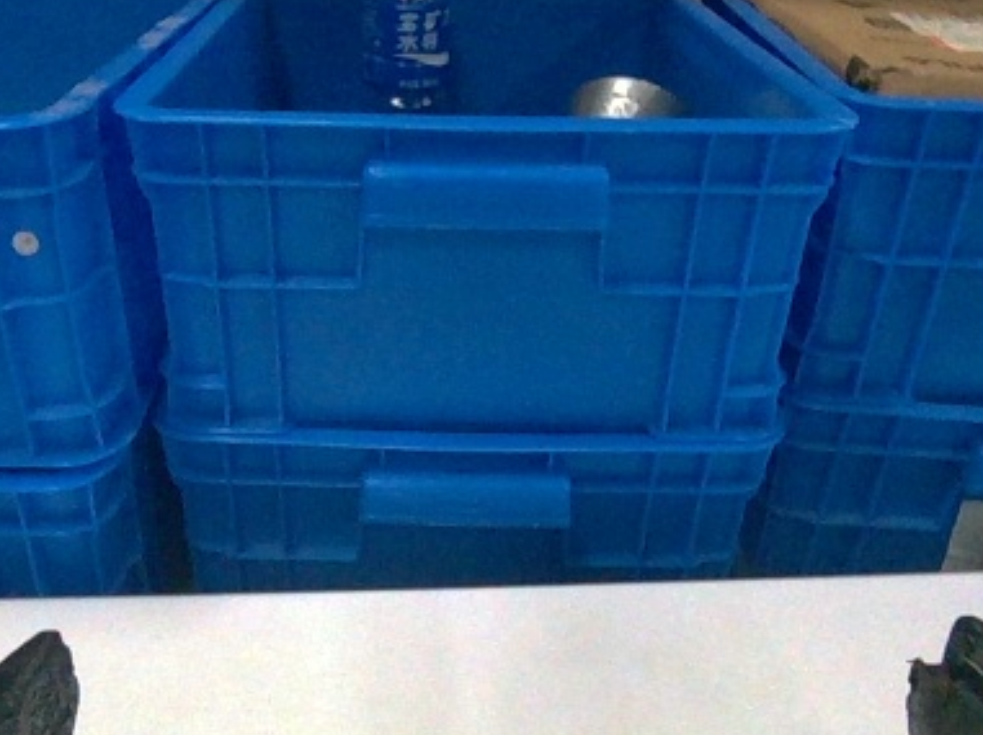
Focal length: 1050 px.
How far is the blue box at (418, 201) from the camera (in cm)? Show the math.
Actual span ≈ 29.1 cm
Endpoints: (150, 201), (821, 201)
Span in the image = 821 − 150 = 671 px
Depth = focal length × actual span ÷ span in the image = 1050 × 29.1 ÷ 671 = 45.5 cm
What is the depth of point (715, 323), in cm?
48.3
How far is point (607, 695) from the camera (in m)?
0.435
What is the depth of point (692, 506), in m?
0.532
